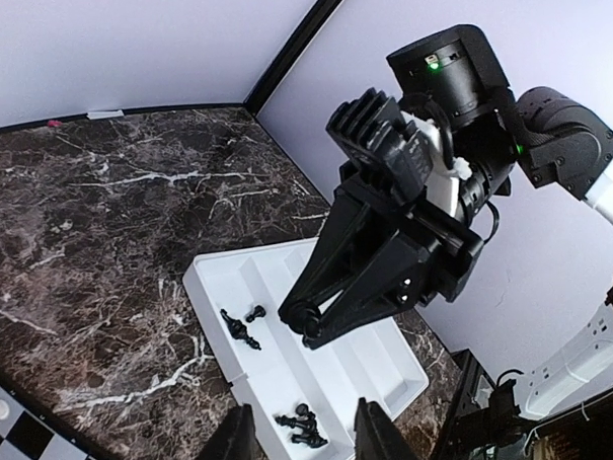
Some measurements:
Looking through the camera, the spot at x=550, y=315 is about 0.553 m away.
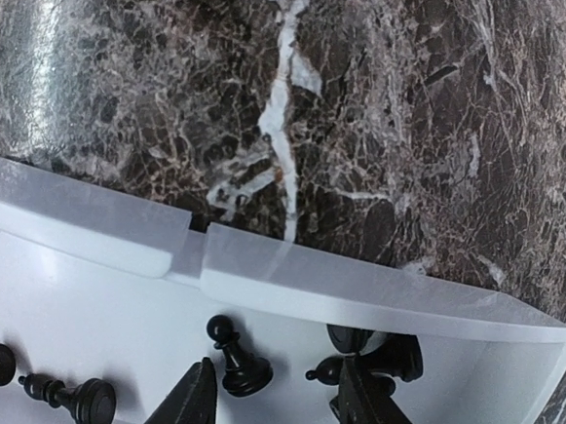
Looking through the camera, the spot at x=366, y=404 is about 0.070 m away.
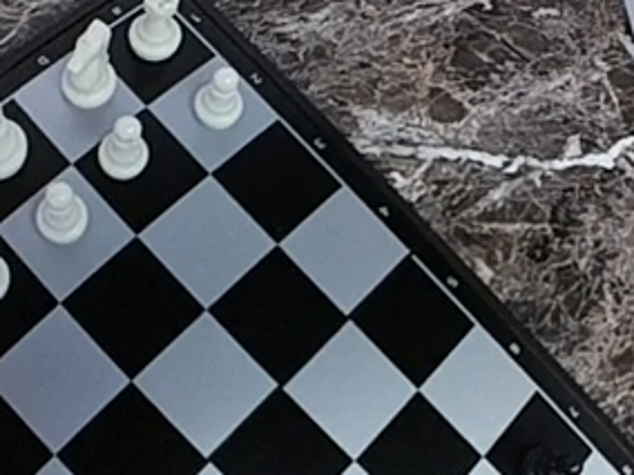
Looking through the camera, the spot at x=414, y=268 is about 0.254 m away.
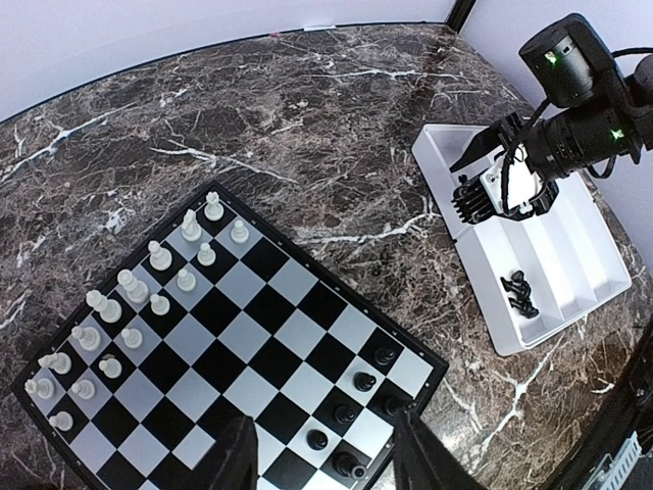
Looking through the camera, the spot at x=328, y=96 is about 0.435 m away.
